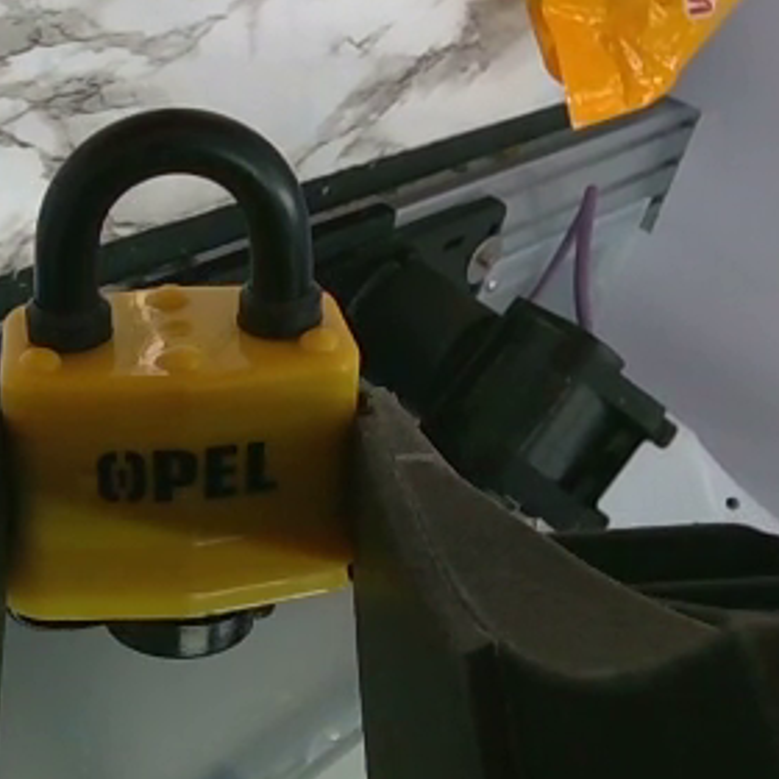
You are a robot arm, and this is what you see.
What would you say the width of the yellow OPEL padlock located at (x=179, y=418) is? Approx. 42 mm.
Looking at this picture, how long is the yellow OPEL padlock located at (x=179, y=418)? Approx. 64 mm.
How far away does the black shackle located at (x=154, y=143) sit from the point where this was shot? Approx. 125 mm.
